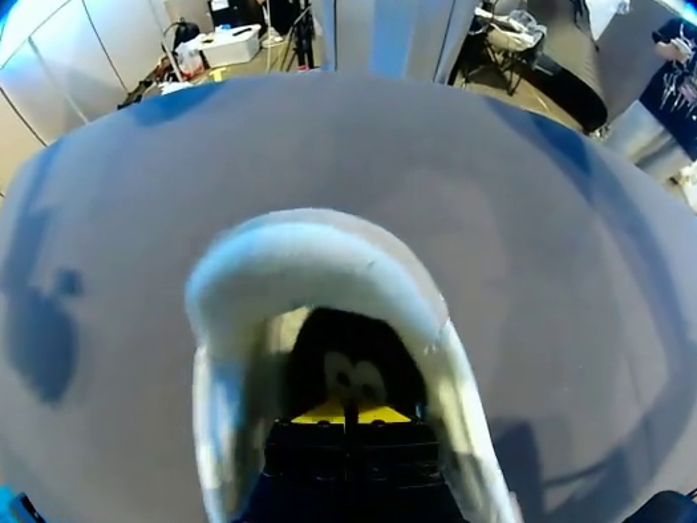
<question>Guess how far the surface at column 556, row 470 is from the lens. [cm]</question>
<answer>Its depth is about 11.4cm.</answer>
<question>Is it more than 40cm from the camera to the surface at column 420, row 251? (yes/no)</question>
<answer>no</answer>
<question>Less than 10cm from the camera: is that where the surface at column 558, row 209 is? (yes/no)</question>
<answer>no</answer>
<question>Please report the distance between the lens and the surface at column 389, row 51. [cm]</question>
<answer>About 44.2cm from the camera.</answer>
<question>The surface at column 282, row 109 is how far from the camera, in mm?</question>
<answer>Around 228mm.</answer>
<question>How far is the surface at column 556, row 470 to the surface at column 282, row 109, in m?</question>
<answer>The distance is about 0.372m.</answer>
